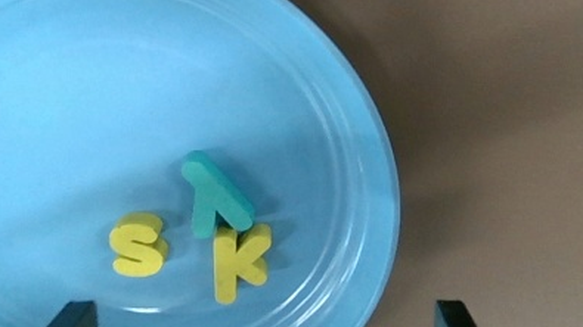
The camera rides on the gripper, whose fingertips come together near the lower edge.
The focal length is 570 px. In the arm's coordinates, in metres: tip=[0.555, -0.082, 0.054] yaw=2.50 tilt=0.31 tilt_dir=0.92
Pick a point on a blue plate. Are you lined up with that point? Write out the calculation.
Blue plate: pixel (25, 87)
Spot straight below the gripper: (276, 208)
Error right in the image ≈ -0.085 m
Error up in the image ≈ 0.050 m
Image right, in the arm's axes = (cos(yaw), sin(yaw)) = (cos(2.50), sin(2.50)) = (-0.801, 0.598)
Image up, in the arm's axes = (-sin(yaw), cos(yaw)) = (-0.598, -0.801)
Move = error right × image right + error up × image up = -0.085 × (-0.801, 0.598) + 0.050 × (-0.598, -0.801) = (0.038, -0.091) m
Goal = tip + move = (0.555, -0.082) + (0.038, -0.091) = (0.593, -0.173) m
Distance to move = √(0.038² + (-0.091)²) = 0.099 m
Lined up (within 0.02 m)? 0.099 ≥ 0.02, so no
